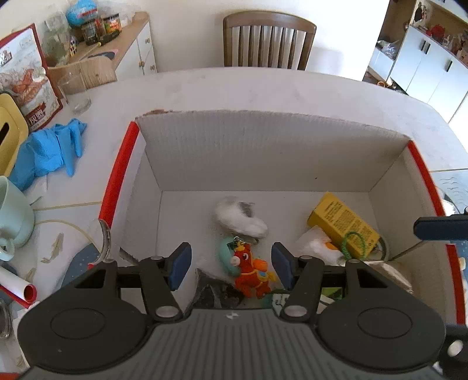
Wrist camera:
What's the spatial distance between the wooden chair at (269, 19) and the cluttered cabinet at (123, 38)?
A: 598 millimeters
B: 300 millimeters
A
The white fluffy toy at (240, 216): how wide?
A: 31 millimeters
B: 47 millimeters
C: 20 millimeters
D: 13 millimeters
A
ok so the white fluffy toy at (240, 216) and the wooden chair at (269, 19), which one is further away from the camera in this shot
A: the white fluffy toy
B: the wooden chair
B
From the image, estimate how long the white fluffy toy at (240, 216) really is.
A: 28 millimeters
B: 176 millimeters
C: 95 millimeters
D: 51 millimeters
D
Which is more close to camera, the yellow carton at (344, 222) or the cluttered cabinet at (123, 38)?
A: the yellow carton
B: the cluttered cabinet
A
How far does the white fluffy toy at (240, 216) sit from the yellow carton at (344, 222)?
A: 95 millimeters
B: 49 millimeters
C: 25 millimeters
A
